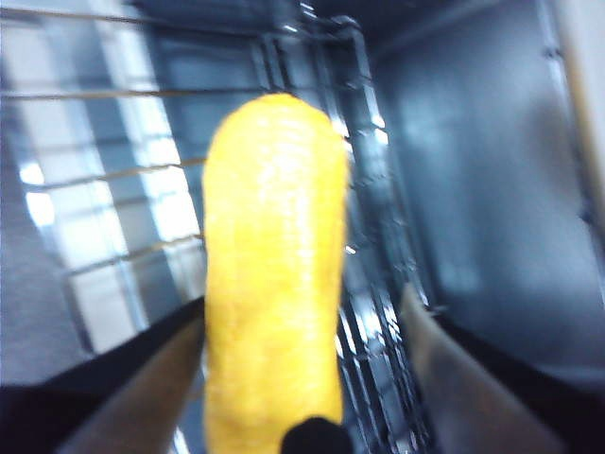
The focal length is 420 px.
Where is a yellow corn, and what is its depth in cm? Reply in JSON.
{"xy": [275, 266], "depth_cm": 10.9}
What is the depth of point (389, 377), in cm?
28.4
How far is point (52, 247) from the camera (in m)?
0.172
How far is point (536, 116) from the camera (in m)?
0.240
